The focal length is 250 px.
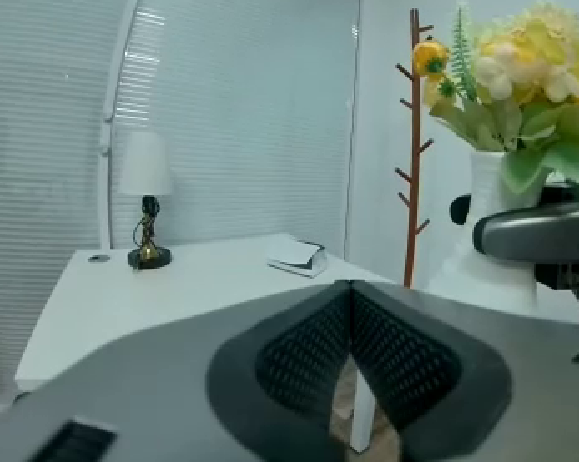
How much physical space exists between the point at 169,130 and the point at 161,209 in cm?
26.6

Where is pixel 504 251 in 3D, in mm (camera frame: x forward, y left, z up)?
(105, -109, -18)

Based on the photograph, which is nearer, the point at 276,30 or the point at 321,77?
the point at 276,30

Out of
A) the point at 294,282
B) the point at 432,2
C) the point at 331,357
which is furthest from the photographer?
the point at 432,2

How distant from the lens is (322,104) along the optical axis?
3.425ft

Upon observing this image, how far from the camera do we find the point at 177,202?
2.887 feet

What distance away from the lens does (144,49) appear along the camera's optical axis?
0.671 m

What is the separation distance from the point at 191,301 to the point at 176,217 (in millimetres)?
417

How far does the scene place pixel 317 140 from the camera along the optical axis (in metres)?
1.082

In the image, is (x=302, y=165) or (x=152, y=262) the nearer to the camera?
(x=152, y=262)

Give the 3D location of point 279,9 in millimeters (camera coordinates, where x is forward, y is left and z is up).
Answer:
(813, 90, 925)

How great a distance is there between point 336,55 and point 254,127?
0.568m

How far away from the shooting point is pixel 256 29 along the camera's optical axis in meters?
0.807

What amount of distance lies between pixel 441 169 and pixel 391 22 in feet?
3.204

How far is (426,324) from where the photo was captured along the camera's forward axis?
74 millimetres

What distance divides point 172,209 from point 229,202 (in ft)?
0.672

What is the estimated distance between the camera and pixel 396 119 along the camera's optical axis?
1181 mm

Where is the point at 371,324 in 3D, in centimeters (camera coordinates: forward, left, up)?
(9.7, -3.0, -3.8)

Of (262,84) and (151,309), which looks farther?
(262,84)

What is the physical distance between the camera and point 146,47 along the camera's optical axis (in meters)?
0.673

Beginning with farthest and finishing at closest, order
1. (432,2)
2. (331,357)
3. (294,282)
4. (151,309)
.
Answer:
(432,2), (294,282), (151,309), (331,357)

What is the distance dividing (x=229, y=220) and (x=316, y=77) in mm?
730

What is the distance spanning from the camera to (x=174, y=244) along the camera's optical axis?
2.994 ft
